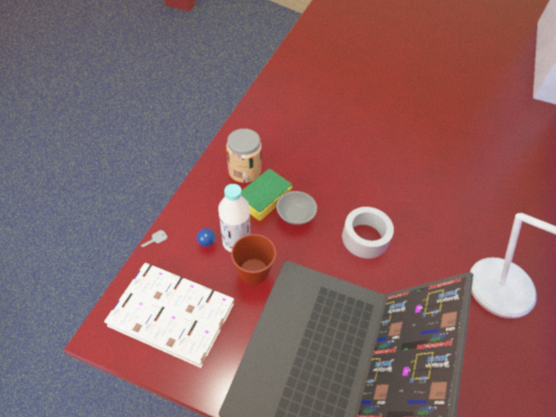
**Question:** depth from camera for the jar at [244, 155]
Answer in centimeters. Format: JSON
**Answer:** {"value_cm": 98.6}

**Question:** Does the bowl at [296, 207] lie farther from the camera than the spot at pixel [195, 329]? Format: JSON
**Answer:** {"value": true}

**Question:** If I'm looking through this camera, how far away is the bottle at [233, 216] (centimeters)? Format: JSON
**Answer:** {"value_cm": 84.3}

